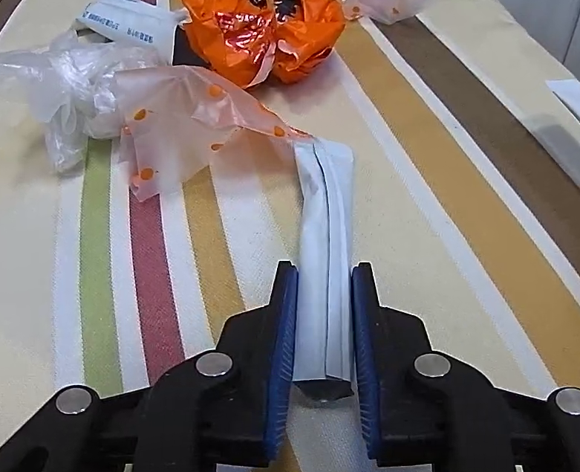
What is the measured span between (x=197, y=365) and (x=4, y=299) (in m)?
0.10

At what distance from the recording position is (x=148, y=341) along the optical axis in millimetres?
129

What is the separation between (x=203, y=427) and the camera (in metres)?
0.07

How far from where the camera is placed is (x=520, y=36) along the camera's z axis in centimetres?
23.4

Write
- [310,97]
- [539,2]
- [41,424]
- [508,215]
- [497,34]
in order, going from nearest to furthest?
[41,424] → [508,215] → [310,97] → [497,34] → [539,2]

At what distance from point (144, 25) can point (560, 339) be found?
0.22 metres

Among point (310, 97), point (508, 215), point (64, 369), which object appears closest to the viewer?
point (64, 369)

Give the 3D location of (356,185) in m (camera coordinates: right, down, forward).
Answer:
(0.024, -0.018, 0.164)

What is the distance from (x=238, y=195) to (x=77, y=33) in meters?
0.18

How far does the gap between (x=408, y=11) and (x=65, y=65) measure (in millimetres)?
184

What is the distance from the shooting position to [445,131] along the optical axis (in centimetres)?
18.1

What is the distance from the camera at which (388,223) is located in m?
0.15

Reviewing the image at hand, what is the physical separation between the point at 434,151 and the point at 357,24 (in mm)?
113

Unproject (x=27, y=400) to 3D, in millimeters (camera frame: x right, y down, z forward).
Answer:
(-79, 52, 116)

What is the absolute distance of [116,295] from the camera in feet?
0.46

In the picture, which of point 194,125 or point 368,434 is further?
point 194,125

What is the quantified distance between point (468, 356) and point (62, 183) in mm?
160

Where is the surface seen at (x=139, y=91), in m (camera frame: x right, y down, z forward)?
(-0.048, -0.044, 0.133)

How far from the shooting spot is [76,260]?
14.7 centimetres

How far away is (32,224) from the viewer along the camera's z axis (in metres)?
0.16

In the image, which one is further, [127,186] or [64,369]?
[127,186]

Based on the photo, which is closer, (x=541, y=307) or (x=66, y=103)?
(x=541, y=307)

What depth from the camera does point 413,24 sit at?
0.793ft
